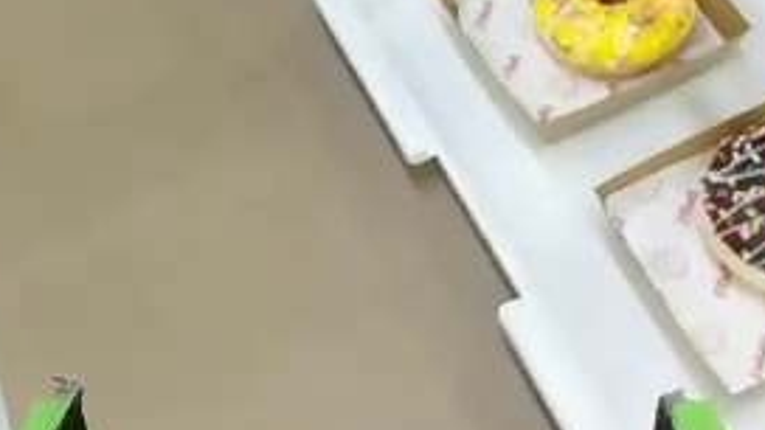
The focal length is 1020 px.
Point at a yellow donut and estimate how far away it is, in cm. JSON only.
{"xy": [614, 7], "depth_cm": 55.5}
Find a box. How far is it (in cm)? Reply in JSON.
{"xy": [572, 102], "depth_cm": 56.3}
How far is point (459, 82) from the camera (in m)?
0.585
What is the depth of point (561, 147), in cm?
54.7
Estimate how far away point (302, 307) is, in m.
0.526
